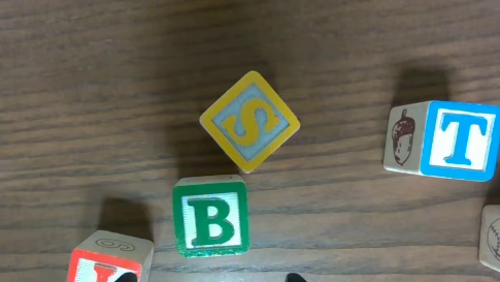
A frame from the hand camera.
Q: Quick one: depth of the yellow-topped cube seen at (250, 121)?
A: 130 mm
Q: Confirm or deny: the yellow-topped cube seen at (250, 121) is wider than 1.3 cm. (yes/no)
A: Yes
